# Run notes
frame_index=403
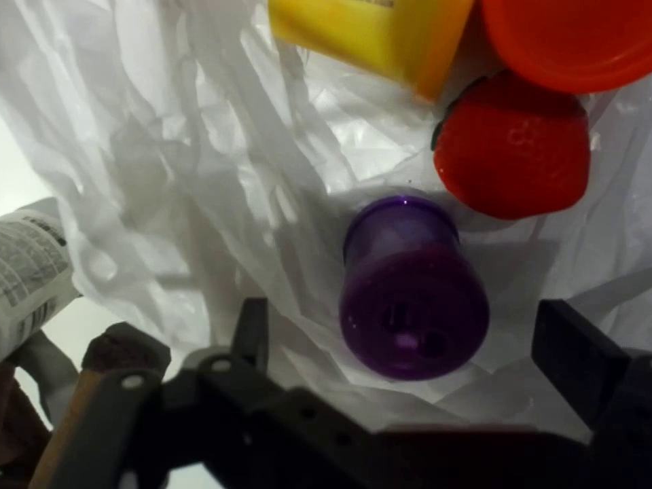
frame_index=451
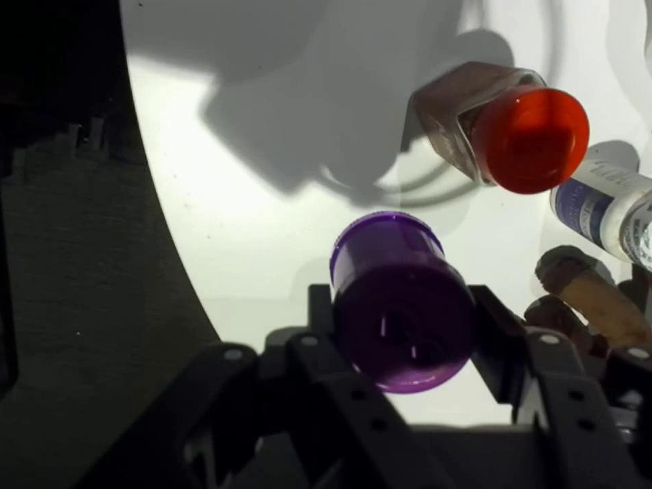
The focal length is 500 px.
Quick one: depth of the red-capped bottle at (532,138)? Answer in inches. About 8.1 inches.
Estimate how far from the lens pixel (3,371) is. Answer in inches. Somewhere near 12.6 inches.
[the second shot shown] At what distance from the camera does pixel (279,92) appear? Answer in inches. About 11.5 inches.
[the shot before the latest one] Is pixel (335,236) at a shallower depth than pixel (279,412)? No
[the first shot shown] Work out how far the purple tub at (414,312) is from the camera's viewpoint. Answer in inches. The depth is 6.0 inches.
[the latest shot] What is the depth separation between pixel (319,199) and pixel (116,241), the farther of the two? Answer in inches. Close to 32.6 inches.
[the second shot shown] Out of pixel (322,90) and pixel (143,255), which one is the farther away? Pixel (143,255) is further.
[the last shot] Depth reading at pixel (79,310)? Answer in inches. Roughly 47.5 inches from the viewpoint.
